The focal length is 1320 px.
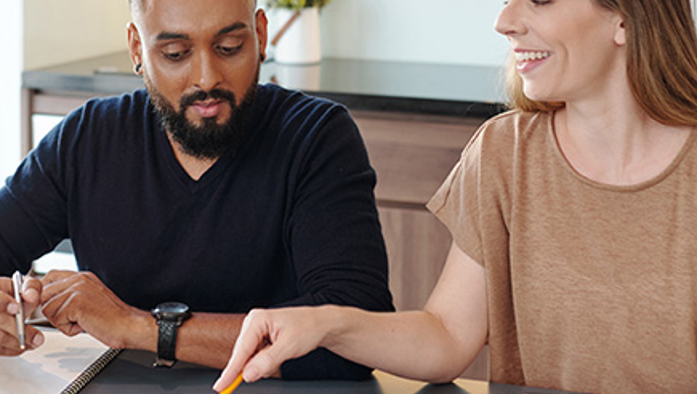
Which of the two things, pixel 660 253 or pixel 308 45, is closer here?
pixel 660 253

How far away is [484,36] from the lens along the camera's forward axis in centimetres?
370

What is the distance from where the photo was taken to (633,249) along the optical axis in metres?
1.77

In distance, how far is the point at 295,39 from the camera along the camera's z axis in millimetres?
3641

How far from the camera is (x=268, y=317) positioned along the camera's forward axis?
155 cm

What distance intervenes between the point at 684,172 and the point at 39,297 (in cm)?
86

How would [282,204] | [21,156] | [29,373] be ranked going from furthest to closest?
[21,156] → [282,204] → [29,373]

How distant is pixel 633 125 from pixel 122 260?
0.77 metres

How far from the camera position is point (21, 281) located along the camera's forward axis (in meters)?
1.70

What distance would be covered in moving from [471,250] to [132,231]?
0.52m

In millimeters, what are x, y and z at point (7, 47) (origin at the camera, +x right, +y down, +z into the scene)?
(-920, -403, 3515)

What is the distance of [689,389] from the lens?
1.78 meters

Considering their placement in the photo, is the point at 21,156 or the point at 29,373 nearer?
the point at 29,373

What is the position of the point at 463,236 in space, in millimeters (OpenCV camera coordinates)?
(157, 53, 1817)

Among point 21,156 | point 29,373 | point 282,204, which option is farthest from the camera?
point 21,156

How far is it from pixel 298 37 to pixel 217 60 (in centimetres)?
174

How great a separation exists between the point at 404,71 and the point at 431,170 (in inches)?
20.6

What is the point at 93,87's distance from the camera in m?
3.41

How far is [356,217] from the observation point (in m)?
1.90

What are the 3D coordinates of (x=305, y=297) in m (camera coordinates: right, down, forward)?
(-0.06, 0.14, 1.82)

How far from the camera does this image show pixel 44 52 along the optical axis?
3600 mm

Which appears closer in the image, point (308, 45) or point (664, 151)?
point (664, 151)

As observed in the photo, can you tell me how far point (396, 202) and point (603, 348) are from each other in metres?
1.45
